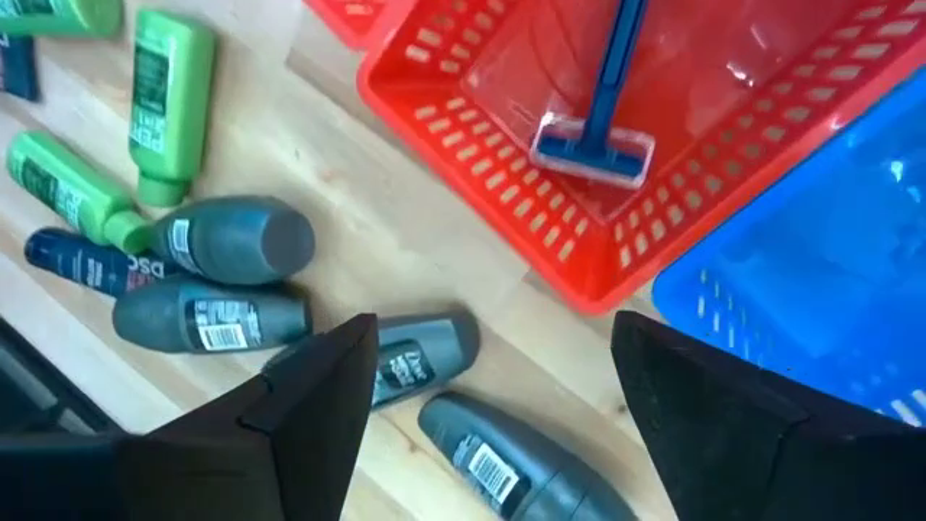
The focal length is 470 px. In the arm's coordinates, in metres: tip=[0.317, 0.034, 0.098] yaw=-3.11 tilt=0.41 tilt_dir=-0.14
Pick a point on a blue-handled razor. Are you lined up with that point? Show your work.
Blue-handled razor: at (601, 102)
Where the gripper would land: (554, 280)
Error right in the picture ≈ 0.006 m
Error up in the picture ≈ 0.056 m
Picture right, in the arm's axes = (cos(yaw), sin(yaw)) = (cos(-3.11), sin(-3.11)) = (-1.000, -0.032)
Picture up, in the arm's axes = (-sin(yaw), cos(yaw)) = (0.032, -1.000)
Move = error right * picture right + error up * picture up = 0.006 * (-1.000, -0.032) + 0.056 * (0.032, -1.000) = (-0.004, -0.056) m
Target = tip + move = (0.317, 0.034) + (-0.004, -0.056) = (0.313, -0.022) m
Length of the move = sqrt((-0.004)^2 + (-0.056)^2) = 0.056 m
Lined up (within 0.02 m)? 0.056 >= 0.02, so no
